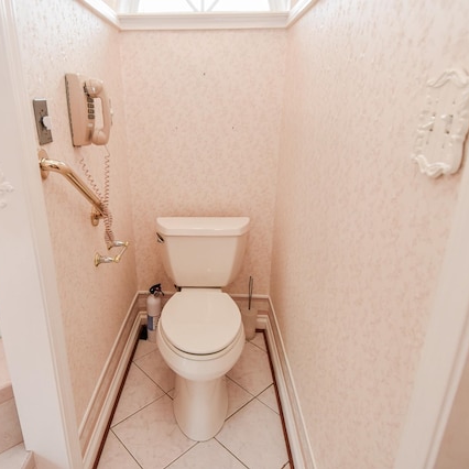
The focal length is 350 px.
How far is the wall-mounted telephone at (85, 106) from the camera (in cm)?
115.2
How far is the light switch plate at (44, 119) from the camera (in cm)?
91.3
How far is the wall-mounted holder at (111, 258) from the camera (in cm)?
139.5
